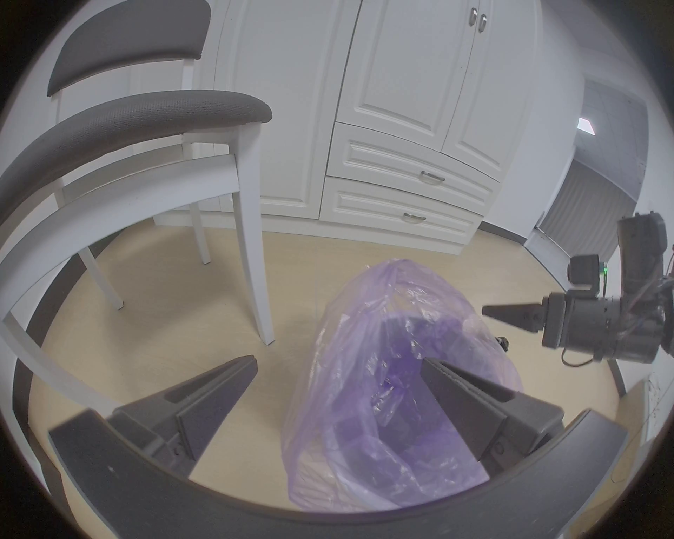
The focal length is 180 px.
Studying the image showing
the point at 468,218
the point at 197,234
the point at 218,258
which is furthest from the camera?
the point at 468,218

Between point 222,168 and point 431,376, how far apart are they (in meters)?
0.227

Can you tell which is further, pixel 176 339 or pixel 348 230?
pixel 348 230

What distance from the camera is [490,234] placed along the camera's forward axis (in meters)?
1.433

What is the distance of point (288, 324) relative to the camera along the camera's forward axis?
0.449 meters

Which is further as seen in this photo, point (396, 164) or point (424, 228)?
point (424, 228)

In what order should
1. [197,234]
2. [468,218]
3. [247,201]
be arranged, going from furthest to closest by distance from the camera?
[468,218] → [197,234] → [247,201]

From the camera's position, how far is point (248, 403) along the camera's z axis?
0.289 metres

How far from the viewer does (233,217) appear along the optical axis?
67.1 cm

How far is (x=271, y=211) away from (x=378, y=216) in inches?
17.06

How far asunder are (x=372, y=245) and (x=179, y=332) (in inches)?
30.27

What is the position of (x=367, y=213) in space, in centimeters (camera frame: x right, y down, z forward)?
(12.4, -22.9, 71.2)

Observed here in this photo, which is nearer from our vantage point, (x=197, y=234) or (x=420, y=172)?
(x=197, y=234)

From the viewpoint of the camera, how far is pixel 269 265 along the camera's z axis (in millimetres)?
599

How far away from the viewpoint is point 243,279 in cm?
52.8

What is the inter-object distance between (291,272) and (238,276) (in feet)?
0.557

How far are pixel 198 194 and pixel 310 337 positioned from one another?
1.260 feet

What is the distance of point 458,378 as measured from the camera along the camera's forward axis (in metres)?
0.060

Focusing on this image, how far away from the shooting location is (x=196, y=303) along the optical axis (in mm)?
425

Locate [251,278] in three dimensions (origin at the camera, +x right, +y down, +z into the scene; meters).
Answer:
(-0.124, 0.011, 0.250)

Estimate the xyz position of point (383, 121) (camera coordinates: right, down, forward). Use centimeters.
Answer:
(14.9, -47.9, 47.3)

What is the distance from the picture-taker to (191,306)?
412mm

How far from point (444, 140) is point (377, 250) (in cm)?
51.8
